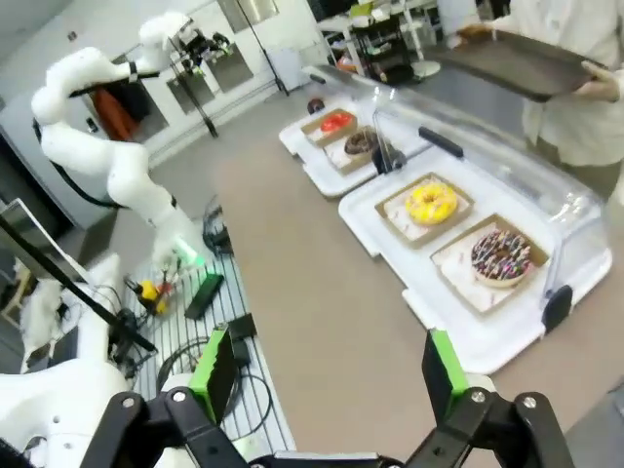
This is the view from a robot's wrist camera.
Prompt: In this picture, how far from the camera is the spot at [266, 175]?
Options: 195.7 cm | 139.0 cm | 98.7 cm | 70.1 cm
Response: 98.7 cm

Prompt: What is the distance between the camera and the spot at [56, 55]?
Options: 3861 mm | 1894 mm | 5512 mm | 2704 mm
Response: 2704 mm

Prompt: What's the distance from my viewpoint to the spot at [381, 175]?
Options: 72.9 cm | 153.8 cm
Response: 72.9 cm

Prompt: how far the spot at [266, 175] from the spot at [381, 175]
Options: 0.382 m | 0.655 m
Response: 0.382 m

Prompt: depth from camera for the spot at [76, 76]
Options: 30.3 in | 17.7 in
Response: 30.3 in

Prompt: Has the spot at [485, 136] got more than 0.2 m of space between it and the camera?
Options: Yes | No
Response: Yes

